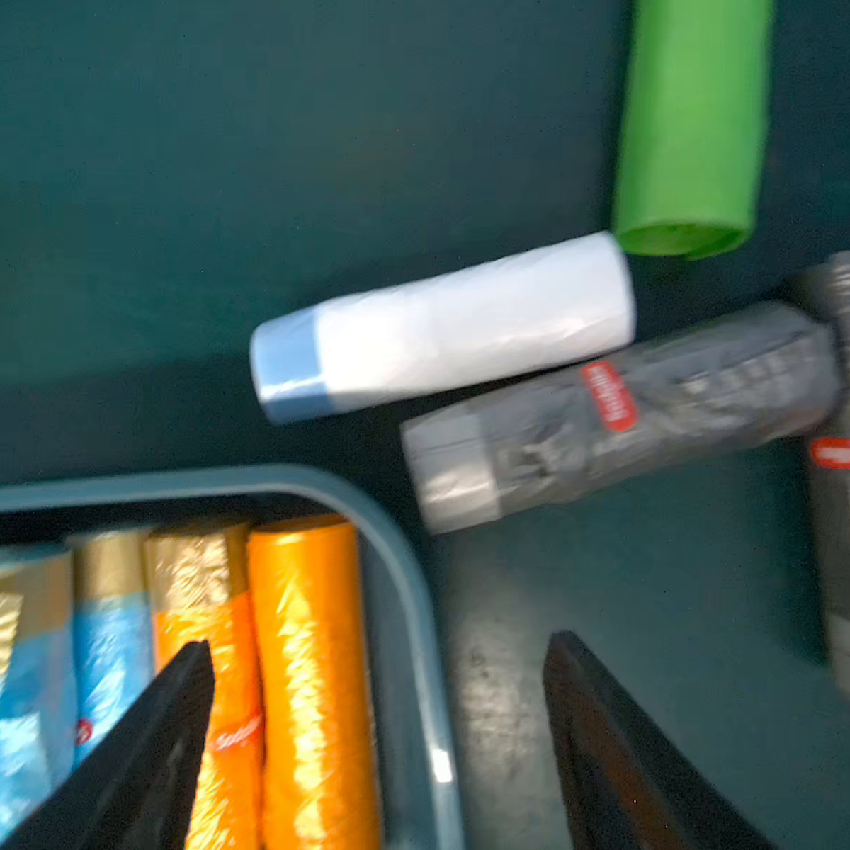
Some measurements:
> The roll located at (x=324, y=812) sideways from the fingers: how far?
0.018 m left
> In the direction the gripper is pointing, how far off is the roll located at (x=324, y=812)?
about 0.038 m
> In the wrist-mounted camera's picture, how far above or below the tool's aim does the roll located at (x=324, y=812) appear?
0.127 m down
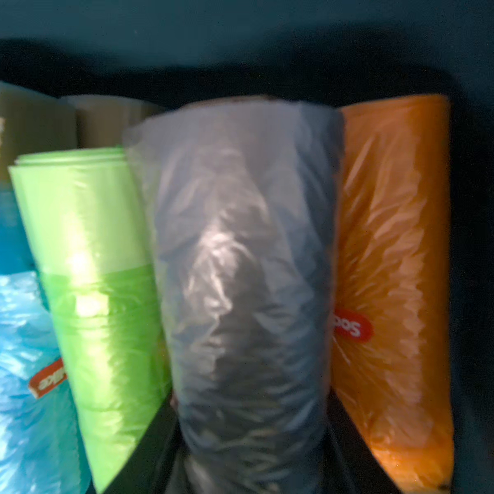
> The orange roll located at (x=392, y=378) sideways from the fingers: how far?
0.046 m right
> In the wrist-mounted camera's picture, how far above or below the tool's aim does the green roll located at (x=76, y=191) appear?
0.068 m up
